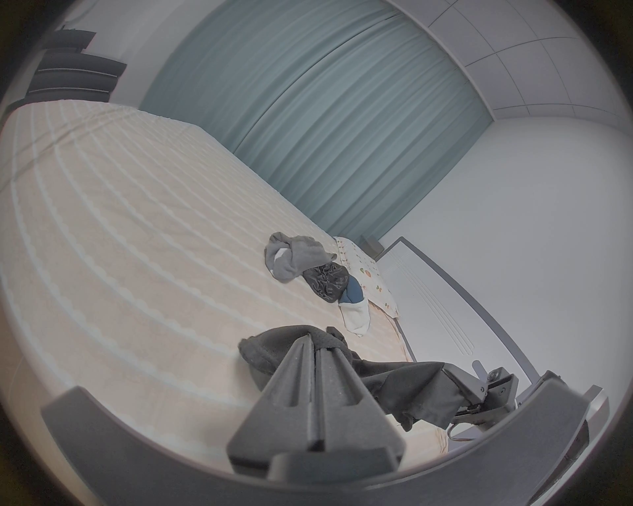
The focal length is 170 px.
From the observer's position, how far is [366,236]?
180.9 cm

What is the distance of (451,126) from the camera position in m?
1.25

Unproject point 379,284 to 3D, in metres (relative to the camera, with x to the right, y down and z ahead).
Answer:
(0.381, 0.191, 0.972)

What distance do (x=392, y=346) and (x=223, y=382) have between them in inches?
30.04

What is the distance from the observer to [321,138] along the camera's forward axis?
135.7 cm

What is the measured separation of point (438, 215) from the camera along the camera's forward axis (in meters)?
1.26

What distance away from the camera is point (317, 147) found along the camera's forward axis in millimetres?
1394

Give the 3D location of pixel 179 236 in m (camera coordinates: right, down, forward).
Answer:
(-0.300, -0.035, 0.312)

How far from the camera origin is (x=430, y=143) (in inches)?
53.24

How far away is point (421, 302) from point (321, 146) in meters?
1.47

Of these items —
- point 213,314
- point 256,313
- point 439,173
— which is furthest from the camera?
point 439,173

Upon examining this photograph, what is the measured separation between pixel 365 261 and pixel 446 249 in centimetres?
59.3

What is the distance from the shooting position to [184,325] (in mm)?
211

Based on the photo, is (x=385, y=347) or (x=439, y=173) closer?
(x=385, y=347)

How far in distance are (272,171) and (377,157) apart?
99.3cm

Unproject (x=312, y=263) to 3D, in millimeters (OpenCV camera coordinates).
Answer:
(-11, 38, 587)

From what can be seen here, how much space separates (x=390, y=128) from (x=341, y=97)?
1.756ft

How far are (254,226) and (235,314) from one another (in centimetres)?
37.8

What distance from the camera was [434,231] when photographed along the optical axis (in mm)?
1213

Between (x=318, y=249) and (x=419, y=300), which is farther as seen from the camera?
(x=419, y=300)

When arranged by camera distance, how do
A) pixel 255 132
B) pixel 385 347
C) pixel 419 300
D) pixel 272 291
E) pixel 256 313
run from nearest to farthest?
pixel 256 313 < pixel 272 291 < pixel 385 347 < pixel 419 300 < pixel 255 132

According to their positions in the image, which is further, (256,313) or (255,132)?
(255,132)

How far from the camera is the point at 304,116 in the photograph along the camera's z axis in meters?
1.27
